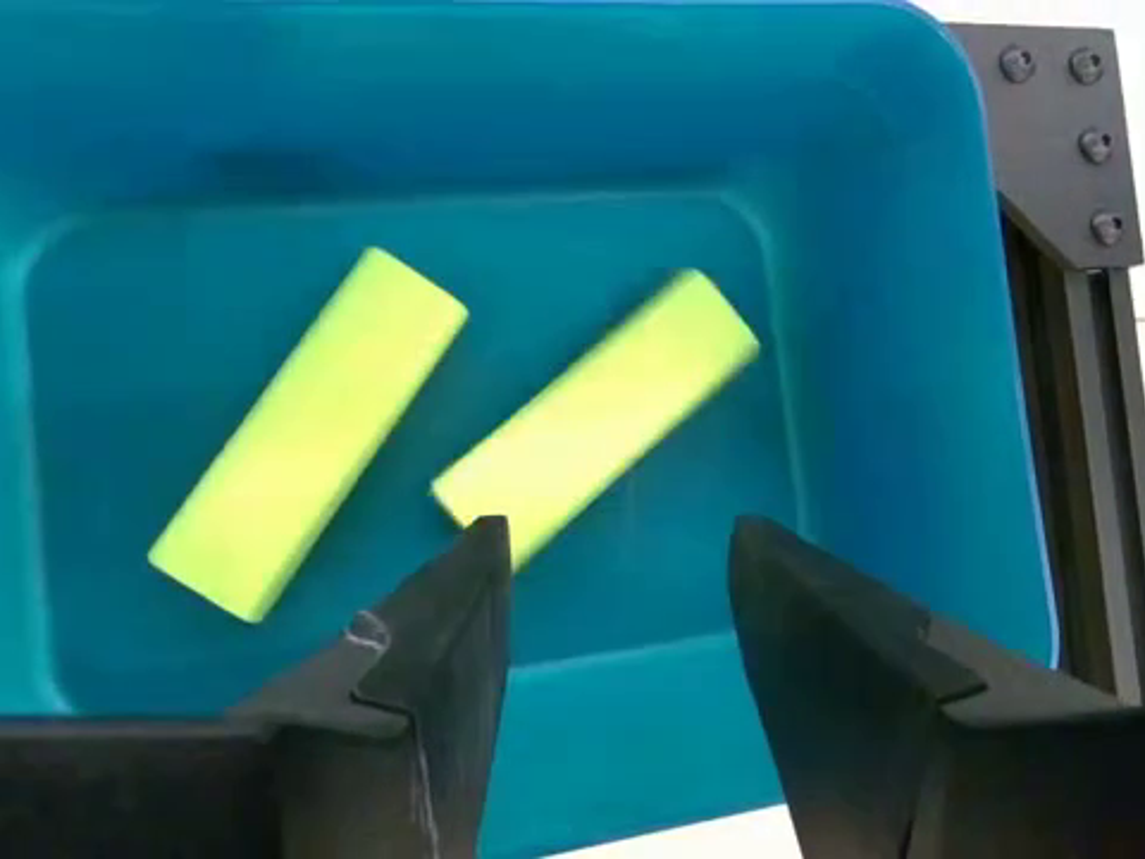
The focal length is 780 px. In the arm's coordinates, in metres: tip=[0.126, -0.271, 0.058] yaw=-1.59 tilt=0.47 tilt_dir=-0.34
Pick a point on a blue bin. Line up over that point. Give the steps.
Blue bin: at (108, 170)
Going straight down, the gripper lands at: (571, 535)
Error right in the image ≈ -0.090 m
Error up in the image ≈ 0.068 m
Image right, in the arm's axes = (cos(yaw), sin(yaw)) = (cos(-1.59), sin(-1.59)) = (-0.019, -1.000)
Image up, in the arm's axes = (-sin(yaw), cos(yaw)) = (1.000, -0.019)
Move = error right * image right + error up * image up = -0.090 * (-0.019, -1.000) + 0.068 * (1.000, -0.019) = (0.070, 0.089) m
Target = tip + move = (0.126, -0.271) + (0.070, 0.089) = (0.196, -0.182) m
Length of the move = sqrt(0.070^2 + 0.089^2) = 0.113 m
Lined up before moving (within 0.02 m)? 0.113 >= 0.02, so no
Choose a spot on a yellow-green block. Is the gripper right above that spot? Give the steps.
Yellow-green block: at (273, 487)
Going straight down, the gripper lands at: (571, 535)
Error right in the image ≈ -0.060 m
Error up in the image ≈ 0.009 m
Image right, in the arm's axes = (cos(yaw), sin(yaw)) = (cos(-1.59), sin(-1.59)) = (-0.019, -1.000)
Image up, in the arm's axes = (-sin(yaw), cos(yaw)) = (1.000, -0.019)
Move = error right * image right + error up * image up = -0.060 * (-0.019, -1.000) + 0.009 * (1.000, -0.019) = (0.010, 0.060) m
Target = tip + move = (0.126, -0.271) + (0.010, 0.060) = (0.136, -0.211) m
Length of the move = sqrt(0.010^2 + 0.060^2) = 0.061 m
Lined up (within 0.02 m)? 0.061 >= 0.02, so no
